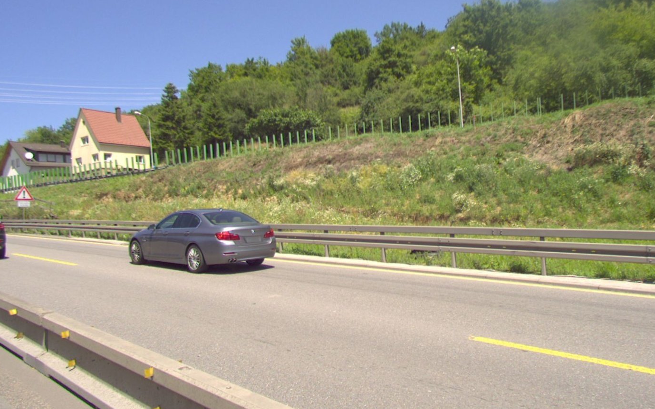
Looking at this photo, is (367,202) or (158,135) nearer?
(367,202)

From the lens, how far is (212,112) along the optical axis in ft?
210

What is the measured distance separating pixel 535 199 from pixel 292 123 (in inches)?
1109

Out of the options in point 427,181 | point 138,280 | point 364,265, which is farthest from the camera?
point 427,181

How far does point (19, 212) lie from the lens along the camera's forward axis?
128 ft

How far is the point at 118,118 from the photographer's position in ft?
234

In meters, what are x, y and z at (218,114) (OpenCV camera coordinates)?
(-14.72, -11.89, 65.08)

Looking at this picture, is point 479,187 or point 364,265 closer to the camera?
point 364,265

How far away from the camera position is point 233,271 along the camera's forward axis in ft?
32.6

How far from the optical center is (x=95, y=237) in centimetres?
2503

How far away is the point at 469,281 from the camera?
343 inches

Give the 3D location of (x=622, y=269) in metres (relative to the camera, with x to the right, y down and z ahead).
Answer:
(6.40, 1.37, 10.02)

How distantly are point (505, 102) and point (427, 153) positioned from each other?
15.0 meters

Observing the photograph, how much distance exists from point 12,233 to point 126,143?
59503mm

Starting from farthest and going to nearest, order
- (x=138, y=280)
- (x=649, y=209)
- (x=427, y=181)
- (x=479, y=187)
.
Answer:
(x=427, y=181) > (x=479, y=187) > (x=649, y=209) > (x=138, y=280)

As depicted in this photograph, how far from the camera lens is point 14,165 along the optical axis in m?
79.5

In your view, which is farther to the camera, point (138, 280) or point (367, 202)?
point (367, 202)

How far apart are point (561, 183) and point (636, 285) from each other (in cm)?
1188

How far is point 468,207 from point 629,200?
5671mm

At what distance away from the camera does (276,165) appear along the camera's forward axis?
102 ft

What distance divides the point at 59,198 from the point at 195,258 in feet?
128

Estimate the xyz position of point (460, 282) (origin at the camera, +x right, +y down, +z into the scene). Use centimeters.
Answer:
(246, 140, 867)

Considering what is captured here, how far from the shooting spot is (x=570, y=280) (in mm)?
8244
